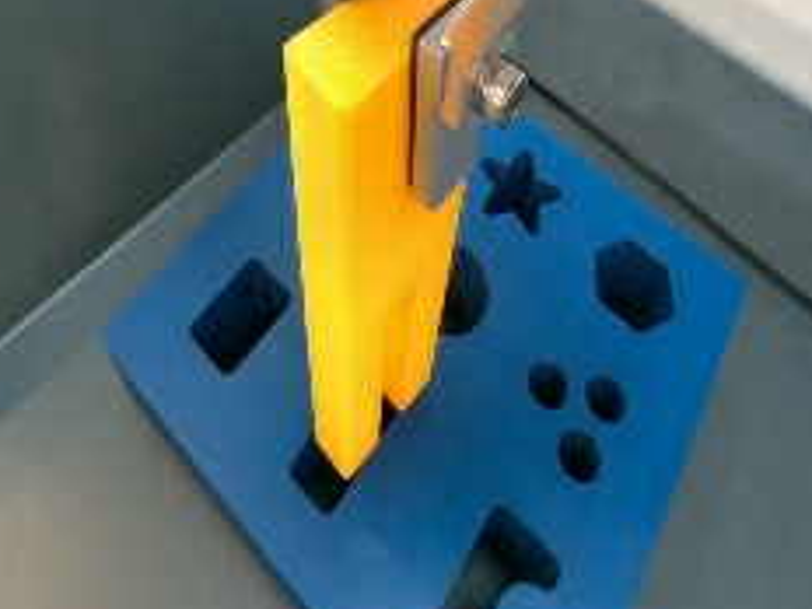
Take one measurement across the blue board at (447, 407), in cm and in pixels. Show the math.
Physical size ≈ 23.4 cm
Opposite edges: (282, 580), (642, 203)
Size in the image = √((642 − 282)² + (580 − 203)²) = 521 px
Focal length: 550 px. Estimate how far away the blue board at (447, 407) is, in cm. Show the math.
Depth = focal length × physical size / size in the image = 550 × 23.4 / 521 = 24.7 cm
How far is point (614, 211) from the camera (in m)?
0.30
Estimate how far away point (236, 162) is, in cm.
36.5
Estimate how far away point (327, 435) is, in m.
0.22
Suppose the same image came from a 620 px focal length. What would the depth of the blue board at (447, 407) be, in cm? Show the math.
Depth = focal length × physical size / size in the image = 620 × 23.4 / 521 = 27.8 cm
